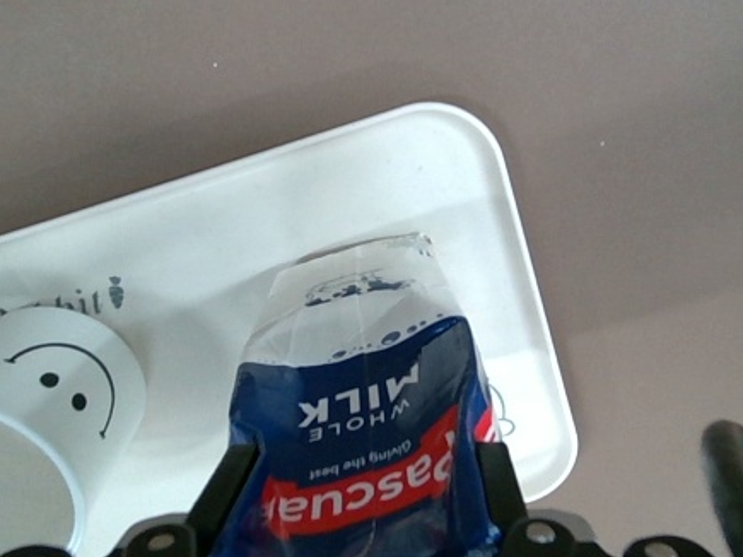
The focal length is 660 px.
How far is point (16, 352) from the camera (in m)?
0.27
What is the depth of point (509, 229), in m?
0.31
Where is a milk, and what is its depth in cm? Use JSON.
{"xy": [364, 460], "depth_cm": 13.4}
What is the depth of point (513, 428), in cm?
34.3
